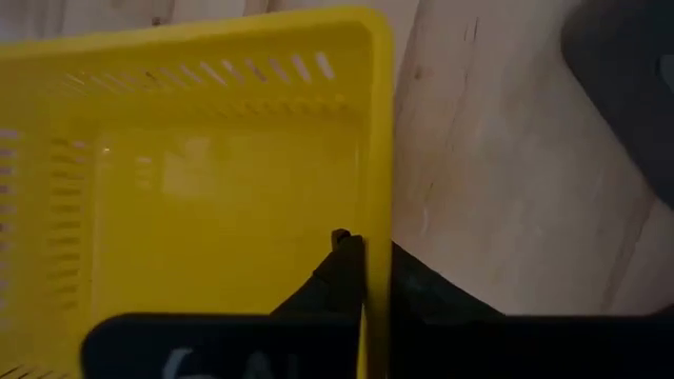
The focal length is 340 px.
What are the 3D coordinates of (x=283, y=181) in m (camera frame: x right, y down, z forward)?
(-0.025, -0.005, 0.155)

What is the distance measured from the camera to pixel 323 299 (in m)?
0.064

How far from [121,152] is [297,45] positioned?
0.126 metres

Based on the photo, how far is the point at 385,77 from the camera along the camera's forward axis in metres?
0.082

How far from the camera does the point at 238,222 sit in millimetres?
159

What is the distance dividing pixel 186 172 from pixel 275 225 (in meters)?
0.053

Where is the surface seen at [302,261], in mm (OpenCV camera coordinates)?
(-16, 31, 152)

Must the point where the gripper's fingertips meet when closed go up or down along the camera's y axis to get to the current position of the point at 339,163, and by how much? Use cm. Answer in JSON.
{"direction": "up", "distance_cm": 3.1}

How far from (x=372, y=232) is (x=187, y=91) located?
0.097 meters

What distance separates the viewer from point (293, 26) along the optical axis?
8.8cm

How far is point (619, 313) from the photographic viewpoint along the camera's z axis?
181 mm

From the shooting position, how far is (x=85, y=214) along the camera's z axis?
17.6 cm

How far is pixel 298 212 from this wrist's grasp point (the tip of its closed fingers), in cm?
5.3

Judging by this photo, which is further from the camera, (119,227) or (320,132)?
(119,227)

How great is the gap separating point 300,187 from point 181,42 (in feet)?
0.245

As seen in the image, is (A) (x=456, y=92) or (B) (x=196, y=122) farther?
(A) (x=456, y=92)

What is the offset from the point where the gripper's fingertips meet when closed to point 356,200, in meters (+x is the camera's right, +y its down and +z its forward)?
(-0.003, -0.016, 0.037)

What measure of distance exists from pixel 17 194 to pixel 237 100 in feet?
0.360

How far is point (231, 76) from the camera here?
11.8cm

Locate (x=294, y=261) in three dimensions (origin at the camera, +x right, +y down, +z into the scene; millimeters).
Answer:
(-20, 31, 153)

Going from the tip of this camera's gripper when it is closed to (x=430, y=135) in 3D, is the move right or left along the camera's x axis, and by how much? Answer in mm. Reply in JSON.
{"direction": "right", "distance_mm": 39}

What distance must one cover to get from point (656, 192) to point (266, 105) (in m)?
0.198

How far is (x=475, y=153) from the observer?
184 millimetres

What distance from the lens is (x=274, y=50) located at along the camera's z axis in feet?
0.328
